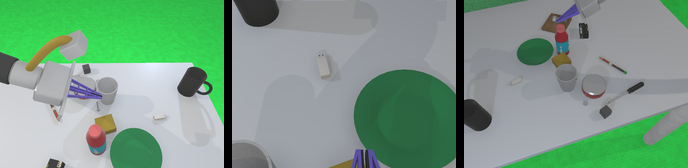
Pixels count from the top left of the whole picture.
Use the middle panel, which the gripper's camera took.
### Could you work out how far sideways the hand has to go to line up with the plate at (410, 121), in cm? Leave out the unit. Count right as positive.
8.0

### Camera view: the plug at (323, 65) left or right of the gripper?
left

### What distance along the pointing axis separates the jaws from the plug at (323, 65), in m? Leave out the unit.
0.244

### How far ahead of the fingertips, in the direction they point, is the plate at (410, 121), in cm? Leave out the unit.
16.4

